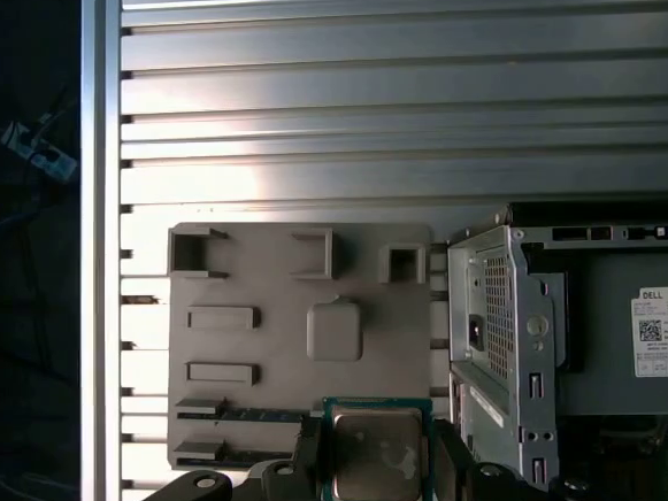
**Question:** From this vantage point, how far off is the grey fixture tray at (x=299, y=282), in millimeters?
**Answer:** Close to 378 mm.

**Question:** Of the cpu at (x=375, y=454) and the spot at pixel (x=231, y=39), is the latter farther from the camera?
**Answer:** Yes

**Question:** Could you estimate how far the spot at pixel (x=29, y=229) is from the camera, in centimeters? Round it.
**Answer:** It's 127 cm away.

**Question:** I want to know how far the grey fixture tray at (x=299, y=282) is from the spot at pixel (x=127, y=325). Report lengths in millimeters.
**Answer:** Straight line: 158 mm.

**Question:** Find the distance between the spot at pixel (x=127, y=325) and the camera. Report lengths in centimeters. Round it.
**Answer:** Around 40 cm.

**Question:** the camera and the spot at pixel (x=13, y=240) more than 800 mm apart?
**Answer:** Yes

